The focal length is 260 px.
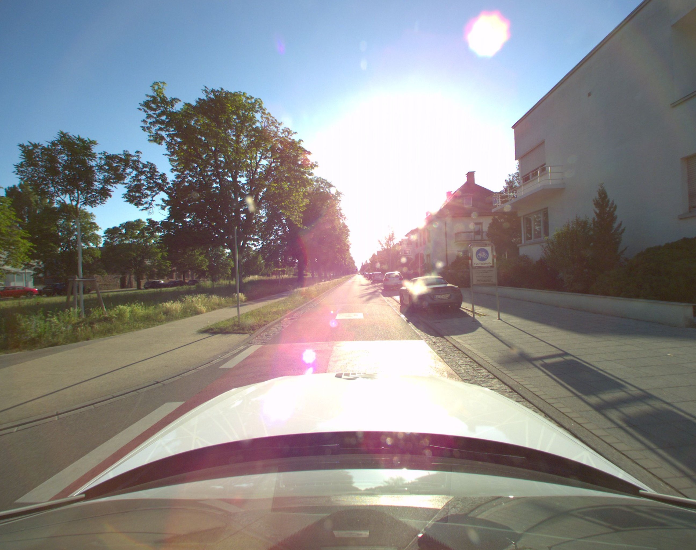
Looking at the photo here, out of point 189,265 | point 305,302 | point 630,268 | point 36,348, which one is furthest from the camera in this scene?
point 189,265

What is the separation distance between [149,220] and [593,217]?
20605 millimetres

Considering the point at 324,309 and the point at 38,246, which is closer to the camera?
the point at 324,309

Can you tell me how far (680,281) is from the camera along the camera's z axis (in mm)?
5990

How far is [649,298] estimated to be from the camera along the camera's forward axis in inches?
243

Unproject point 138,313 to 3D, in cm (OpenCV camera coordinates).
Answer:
(-727, 134, 884)

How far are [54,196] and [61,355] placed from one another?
17.2ft

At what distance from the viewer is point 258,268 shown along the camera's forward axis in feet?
259

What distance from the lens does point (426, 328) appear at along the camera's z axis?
7289 mm

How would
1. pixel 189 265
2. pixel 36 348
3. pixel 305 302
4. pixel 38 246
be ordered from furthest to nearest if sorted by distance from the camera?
pixel 189 265 > pixel 38 246 > pixel 305 302 > pixel 36 348

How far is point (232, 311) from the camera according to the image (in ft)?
36.9

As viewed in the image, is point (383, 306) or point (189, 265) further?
point (189, 265)

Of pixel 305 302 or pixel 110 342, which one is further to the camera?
pixel 305 302

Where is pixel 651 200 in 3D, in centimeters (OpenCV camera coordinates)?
(956, -232, 833)

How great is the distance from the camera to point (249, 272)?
78.1 meters

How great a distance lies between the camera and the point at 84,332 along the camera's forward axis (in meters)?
6.80

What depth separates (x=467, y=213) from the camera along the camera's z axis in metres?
29.6

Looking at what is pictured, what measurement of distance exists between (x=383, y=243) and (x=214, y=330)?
53.7m

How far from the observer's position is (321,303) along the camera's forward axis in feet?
45.1

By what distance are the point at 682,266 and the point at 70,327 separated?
14988mm

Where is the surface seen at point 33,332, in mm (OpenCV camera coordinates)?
(-7957, 1454, 6480)

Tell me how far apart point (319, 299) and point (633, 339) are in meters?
13.5

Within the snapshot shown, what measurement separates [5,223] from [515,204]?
39275mm
